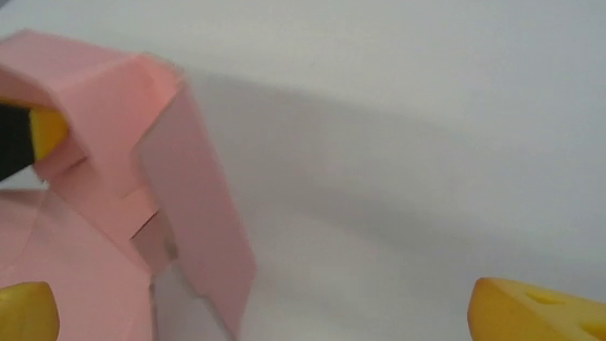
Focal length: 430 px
Camera frame vertical offset sign from the tool axis for the box at (97, 109) - Up
side offset from the gripper to the box at (97, 109) - Left: 66 mm
